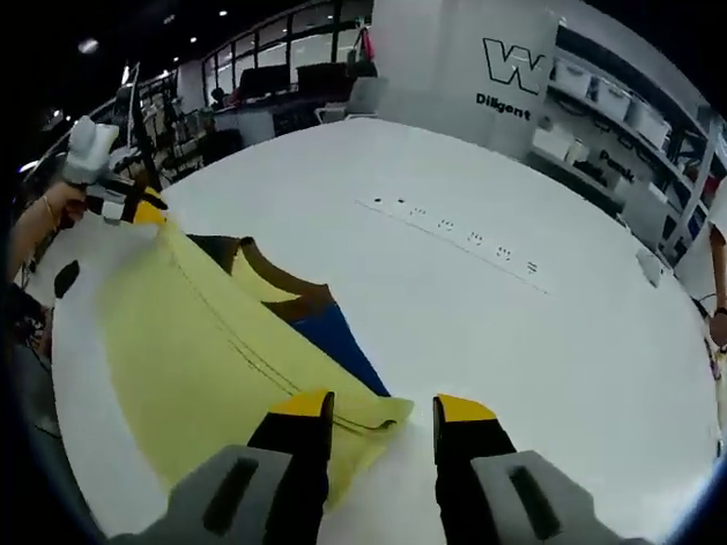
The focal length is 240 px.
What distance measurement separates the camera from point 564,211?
0.316 meters

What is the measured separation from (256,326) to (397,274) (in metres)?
0.129

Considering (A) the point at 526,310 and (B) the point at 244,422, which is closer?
(B) the point at 244,422

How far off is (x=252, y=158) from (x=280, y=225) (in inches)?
11.21

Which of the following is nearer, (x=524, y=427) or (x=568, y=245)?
(x=524, y=427)

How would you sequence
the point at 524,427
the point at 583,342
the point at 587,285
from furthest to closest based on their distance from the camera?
the point at 587,285 > the point at 583,342 > the point at 524,427

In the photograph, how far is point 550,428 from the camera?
114mm

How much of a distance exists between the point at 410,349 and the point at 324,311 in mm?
74

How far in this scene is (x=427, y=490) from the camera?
102mm

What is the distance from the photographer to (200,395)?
13.6 cm

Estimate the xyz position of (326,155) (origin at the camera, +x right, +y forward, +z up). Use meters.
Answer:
(-0.070, 0.413, 0.218)

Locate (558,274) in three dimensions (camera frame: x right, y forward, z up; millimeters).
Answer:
(227, 218, 1)

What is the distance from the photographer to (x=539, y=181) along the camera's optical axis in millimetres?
389

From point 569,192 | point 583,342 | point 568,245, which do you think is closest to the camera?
point 583,342

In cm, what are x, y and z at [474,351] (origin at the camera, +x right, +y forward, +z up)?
(8.5, 16.6, -6.0)

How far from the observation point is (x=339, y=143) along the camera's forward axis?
45.9 centimetres

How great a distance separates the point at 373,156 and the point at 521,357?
1.268 feet

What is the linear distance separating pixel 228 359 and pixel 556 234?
1.362ft

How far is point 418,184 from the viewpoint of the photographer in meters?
0.333

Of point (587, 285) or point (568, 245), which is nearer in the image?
point (587, 285)

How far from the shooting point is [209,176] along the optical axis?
405 millimetres

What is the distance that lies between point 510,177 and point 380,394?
44.6cm

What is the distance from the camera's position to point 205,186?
0.372 meters
